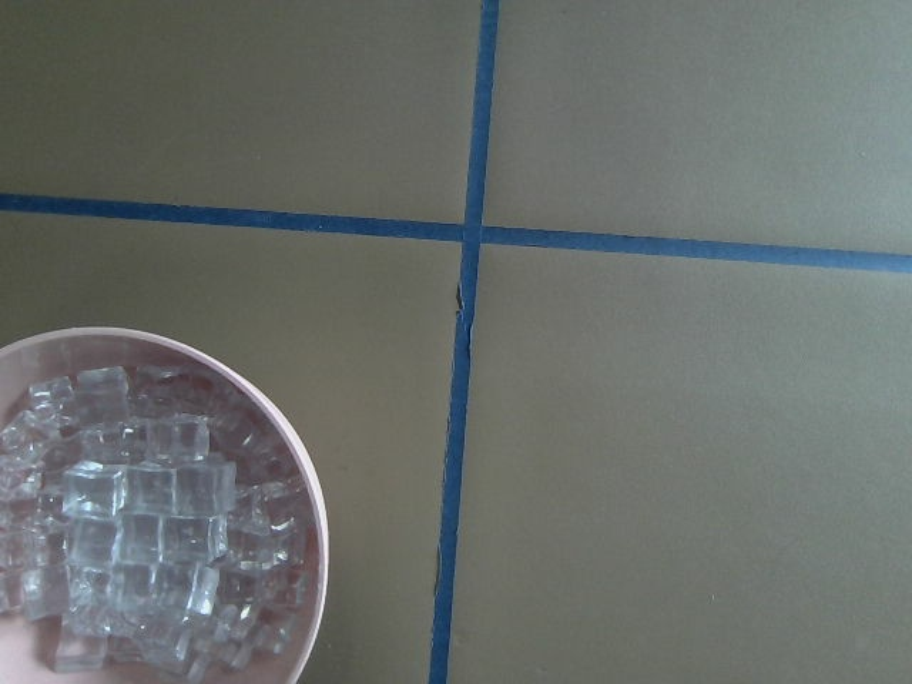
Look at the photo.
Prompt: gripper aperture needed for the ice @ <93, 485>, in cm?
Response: I'd estimate 2.9 cm.

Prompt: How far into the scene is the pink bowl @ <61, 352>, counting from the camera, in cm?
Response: It's 30.3 cm away.

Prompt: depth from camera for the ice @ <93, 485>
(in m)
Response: About 0.321 m from the camera.

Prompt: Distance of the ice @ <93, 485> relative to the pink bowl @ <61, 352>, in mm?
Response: My estimate is 67 mm.

